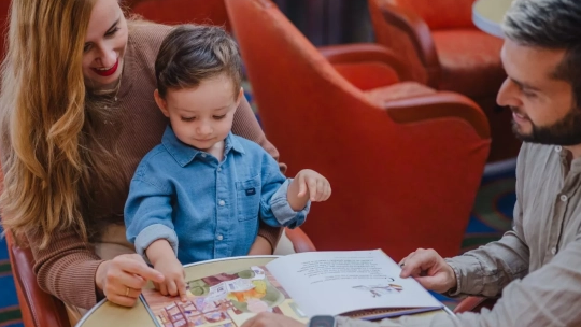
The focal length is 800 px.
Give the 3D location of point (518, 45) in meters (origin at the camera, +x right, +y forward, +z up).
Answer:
(0.38, 1.34, 0.20)

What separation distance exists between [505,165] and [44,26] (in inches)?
101

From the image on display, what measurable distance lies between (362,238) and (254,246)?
3.22 ft

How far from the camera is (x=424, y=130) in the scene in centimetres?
253

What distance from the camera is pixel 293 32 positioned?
98.8 inches

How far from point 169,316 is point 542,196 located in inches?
29.2

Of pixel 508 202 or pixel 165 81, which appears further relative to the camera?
pixel 508 202

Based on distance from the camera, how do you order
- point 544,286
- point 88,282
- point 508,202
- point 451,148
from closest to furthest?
point 544,286
point 88,282
point 451,148
point 508,202

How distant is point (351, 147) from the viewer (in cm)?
258

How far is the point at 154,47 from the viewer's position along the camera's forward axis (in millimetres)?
1866

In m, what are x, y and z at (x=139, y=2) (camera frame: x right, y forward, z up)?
(-0.68, 3.57, 0.72)

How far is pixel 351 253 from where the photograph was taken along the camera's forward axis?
1.54 meters

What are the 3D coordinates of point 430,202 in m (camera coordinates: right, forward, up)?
(0.46, 2.62, -0.13)

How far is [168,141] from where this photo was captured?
173cm

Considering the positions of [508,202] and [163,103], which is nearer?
[163,103]

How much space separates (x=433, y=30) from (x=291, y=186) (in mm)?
2397

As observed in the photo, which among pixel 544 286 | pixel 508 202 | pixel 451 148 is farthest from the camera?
pixel 508 202

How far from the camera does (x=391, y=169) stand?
258 cm

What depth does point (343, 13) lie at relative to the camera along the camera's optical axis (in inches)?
197

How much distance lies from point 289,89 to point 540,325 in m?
1.48

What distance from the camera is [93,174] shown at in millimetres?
1716

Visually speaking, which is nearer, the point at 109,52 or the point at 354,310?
the point at 354,310

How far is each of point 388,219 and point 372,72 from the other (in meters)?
0.75
